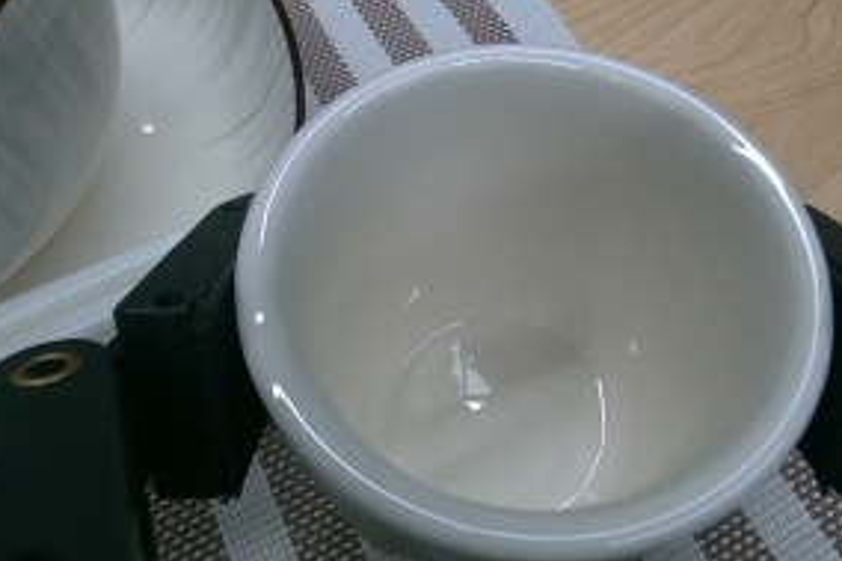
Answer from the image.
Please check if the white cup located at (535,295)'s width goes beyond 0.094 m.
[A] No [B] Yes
[A] No
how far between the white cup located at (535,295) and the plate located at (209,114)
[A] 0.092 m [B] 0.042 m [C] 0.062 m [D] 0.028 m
[A] 0.092 m
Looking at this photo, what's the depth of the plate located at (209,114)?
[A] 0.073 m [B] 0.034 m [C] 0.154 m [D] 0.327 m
[C] 0.154 m
